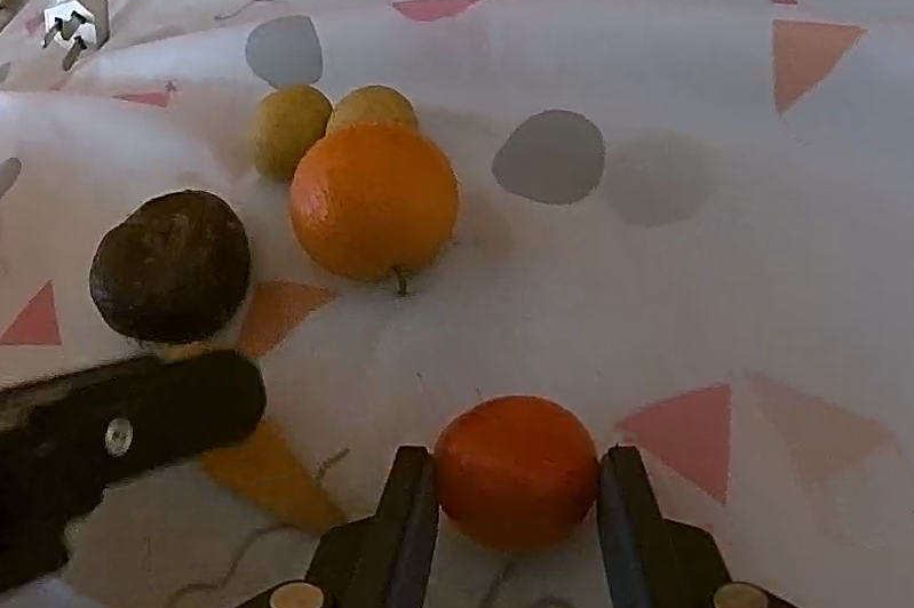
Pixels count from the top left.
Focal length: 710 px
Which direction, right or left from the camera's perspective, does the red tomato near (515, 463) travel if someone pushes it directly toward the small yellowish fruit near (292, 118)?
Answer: left
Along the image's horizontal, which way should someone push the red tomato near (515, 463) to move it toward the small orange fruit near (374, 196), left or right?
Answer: left
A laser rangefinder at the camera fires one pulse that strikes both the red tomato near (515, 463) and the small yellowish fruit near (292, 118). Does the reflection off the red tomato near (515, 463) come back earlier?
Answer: yes
